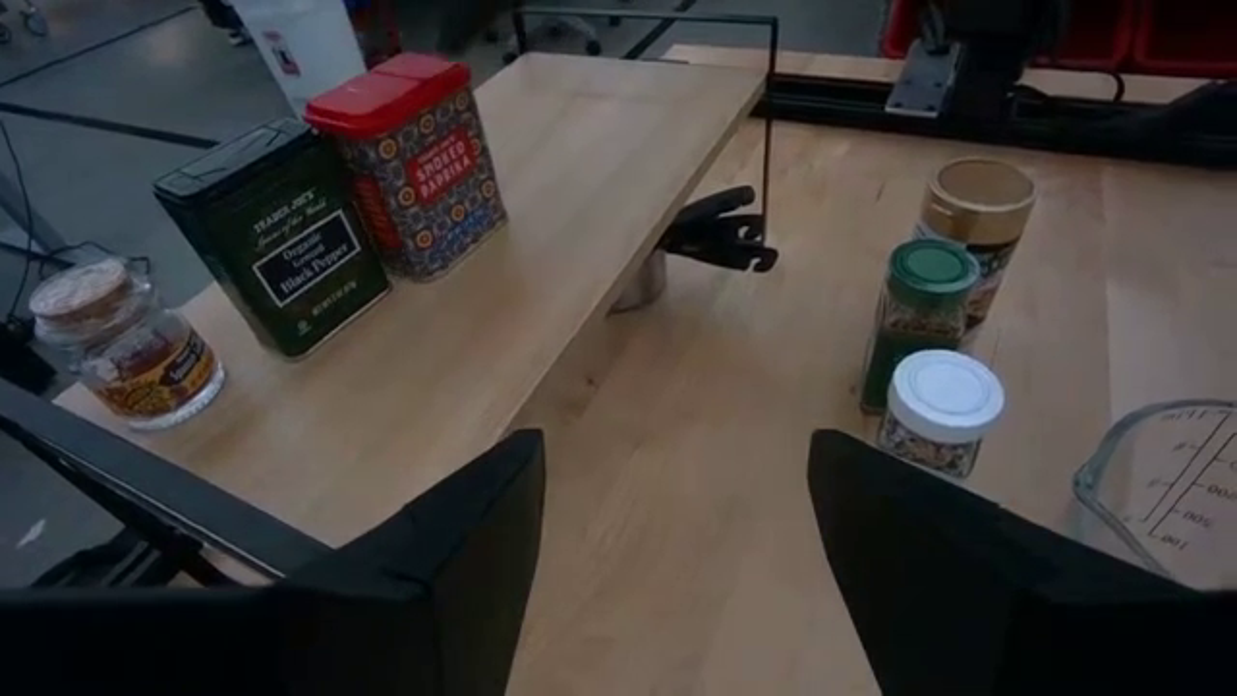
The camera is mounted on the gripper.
I'm curious how wide the dark green tin at <285, 236> is. In centimeters, please. Answer: about 6cm
In the real world, how wide is the red tin at <414, 142>? In centimeters, please. Answer: about 7cm
How far is it from the red tin at <414, 142> over to the tiny brownish jar at <128, 347>? In centimeters, please. Answer: about 13cm
